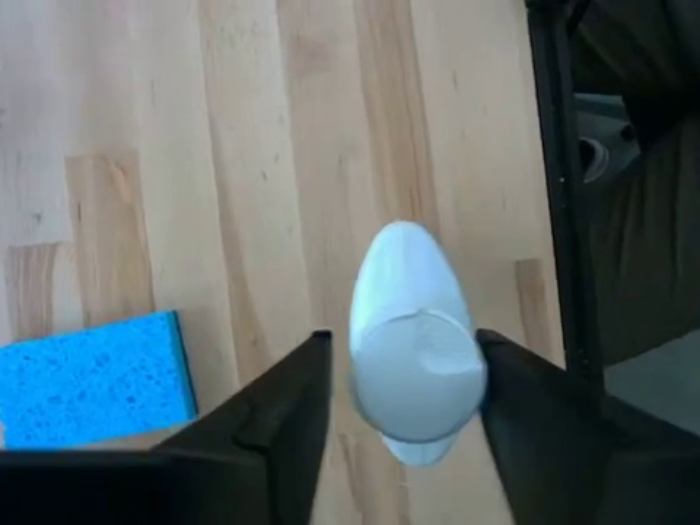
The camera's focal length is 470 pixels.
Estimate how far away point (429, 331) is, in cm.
8.7
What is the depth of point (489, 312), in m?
0.269
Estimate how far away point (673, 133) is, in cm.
52.2
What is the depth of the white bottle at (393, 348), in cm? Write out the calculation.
True span ~ 2.4 cm
Opposite edges: (351, 362), (472, 324)
Span in the image = sqrt((472 - 351)**2 + (362 - 324)**2) = 127 px
Depth = focal length * true span / span in the image = 470 * 2.4 / 127 = 8.9 cm
